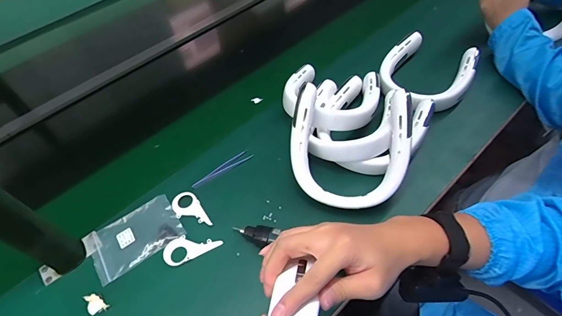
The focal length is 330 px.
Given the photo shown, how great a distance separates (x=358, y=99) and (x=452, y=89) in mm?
191

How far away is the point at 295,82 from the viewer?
2.240ft

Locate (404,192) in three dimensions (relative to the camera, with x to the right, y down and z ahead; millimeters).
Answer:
(216, 61, 576)

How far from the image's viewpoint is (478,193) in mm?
879

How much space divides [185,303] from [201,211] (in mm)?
155

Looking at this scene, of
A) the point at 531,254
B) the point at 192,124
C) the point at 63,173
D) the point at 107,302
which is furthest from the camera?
the point at 63,173

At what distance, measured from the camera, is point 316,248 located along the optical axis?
1.032 ft

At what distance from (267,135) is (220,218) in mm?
197

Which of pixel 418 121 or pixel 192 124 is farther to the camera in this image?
pixel 192 124

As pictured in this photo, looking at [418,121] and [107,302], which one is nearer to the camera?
[107,302]

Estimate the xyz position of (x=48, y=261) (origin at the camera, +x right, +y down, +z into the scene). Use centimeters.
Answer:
(-36.2, 16.1, 51.2)

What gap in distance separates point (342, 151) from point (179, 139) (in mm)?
419

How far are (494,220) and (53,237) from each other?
59.4 centimetres

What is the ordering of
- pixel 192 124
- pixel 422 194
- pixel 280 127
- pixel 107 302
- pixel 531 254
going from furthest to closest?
1. pixel 192 124
2. pixel 280 127
3. pixel 422 194
4. pixel 107 302
5. pixel 531 254

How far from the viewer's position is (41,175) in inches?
47.63

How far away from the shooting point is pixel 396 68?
30.02 inches

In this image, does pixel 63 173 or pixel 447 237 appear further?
pixel 63 173

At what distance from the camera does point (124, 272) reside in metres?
0.539

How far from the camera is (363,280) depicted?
0.991ft

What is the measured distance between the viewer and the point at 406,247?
33.1 centimetres

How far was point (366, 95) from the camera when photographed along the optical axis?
662 millimetres

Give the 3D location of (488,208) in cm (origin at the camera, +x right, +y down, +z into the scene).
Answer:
(24.2, 5.9, 38.3)

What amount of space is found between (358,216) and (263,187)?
0.180 m
